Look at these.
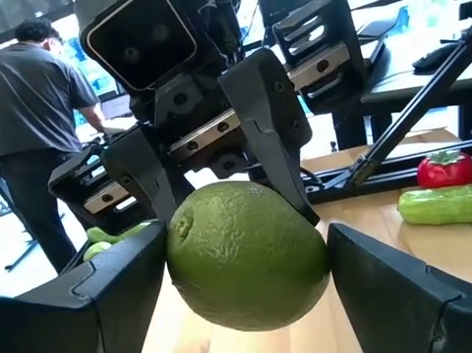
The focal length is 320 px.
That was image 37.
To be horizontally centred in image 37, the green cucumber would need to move left.
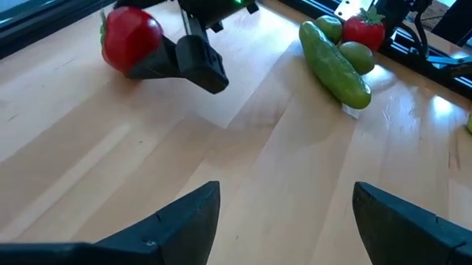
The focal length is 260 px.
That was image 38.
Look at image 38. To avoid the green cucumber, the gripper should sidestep left.
